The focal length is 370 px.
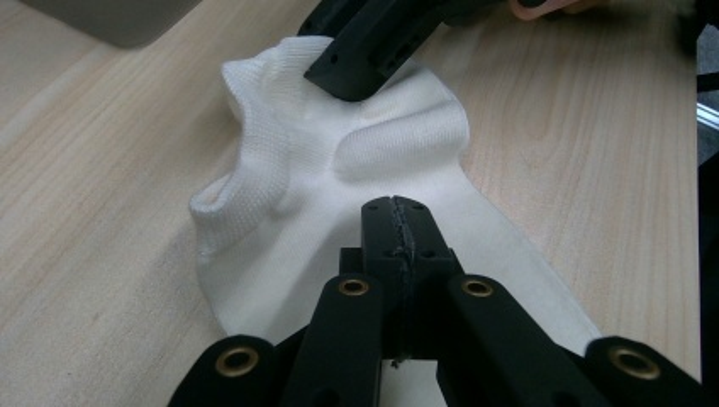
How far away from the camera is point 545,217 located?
130 millimetres

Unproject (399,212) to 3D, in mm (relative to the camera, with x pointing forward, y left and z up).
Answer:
(85, -10, -2)

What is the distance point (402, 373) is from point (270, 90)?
0.080 m

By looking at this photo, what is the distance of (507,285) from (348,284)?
0.056 m

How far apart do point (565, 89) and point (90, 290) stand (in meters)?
0.188

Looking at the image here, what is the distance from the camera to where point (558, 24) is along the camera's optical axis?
0.580 feet

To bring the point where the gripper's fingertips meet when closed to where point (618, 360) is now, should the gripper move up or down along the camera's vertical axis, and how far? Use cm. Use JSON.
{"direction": "down", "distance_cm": 1.6}

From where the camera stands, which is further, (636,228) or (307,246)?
(636,228)

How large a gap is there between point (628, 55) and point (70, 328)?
244 mm

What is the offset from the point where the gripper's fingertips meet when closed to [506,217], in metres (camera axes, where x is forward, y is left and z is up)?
(0.004, -0.037, 0.002)

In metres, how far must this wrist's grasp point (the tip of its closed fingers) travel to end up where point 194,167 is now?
0.065

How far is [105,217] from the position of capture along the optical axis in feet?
0.343

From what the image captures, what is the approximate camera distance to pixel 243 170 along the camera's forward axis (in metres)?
0.082

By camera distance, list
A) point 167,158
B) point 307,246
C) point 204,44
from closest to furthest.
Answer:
1. point 307,246
2. point 167,158
3. point 204,44

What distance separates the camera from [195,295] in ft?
0.329

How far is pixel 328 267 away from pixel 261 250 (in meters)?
0.017

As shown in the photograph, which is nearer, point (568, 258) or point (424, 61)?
point (568, 258)

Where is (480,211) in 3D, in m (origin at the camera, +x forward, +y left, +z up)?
(0.109, -0.036, -0.002)

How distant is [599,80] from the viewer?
165 mm

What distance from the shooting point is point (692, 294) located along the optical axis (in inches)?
5.01

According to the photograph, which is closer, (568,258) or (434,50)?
(568,258)

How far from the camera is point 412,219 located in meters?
0.083

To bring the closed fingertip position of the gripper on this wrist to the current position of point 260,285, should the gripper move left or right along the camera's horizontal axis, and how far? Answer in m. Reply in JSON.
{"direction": "left", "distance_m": 0.034}

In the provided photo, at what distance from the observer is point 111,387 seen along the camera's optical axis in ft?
0.291

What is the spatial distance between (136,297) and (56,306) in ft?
0.061

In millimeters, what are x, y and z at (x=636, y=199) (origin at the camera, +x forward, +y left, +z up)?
(141, -108, 1)

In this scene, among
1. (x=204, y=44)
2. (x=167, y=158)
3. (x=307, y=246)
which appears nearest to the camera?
(x=307, y=246)
